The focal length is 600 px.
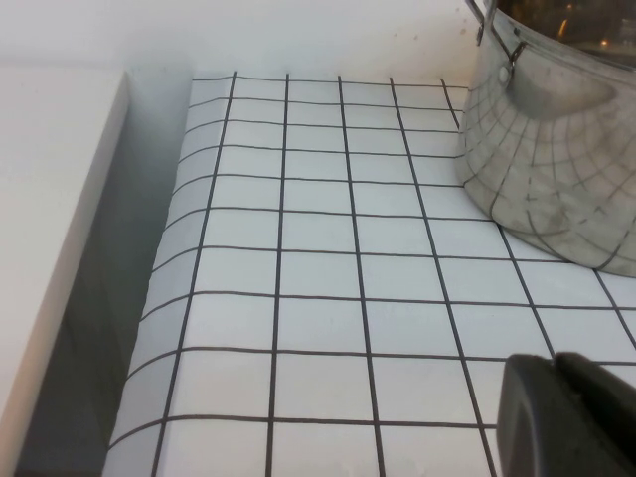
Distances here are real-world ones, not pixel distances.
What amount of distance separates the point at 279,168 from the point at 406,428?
0.764 feet

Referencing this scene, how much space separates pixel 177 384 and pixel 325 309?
0.300ft

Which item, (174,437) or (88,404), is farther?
(88,404)

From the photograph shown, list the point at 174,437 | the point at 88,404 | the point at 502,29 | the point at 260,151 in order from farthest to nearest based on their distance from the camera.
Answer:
the point at 88,404 > the point at 260,151 > the point at 502,29 > the point at 174,437

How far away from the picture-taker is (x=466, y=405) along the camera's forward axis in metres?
0.296

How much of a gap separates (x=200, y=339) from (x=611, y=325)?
0.754ft

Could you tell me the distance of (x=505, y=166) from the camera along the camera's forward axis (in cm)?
38.1

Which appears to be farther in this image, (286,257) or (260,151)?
(260,151)

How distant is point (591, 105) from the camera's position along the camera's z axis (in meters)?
0.318

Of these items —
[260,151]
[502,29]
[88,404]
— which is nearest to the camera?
[502,29]

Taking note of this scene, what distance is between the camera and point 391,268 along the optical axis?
1.216 feet

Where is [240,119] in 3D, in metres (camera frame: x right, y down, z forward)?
(-0.062, -0.108, 0.509)

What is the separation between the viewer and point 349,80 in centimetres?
58.0

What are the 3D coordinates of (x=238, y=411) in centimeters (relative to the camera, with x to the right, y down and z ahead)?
(-3.6, 7.9, 28.6)

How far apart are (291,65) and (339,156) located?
0.154 meters

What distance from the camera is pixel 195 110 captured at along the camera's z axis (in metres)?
0.530

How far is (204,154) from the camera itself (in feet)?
1.548

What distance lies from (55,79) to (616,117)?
468 millimetres

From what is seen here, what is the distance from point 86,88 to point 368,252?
0.323 m

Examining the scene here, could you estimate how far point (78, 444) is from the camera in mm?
660

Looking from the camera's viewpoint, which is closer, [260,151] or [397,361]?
[397,361]

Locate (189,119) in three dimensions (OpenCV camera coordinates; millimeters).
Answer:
(-108, -110, 522)

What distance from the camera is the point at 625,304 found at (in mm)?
356
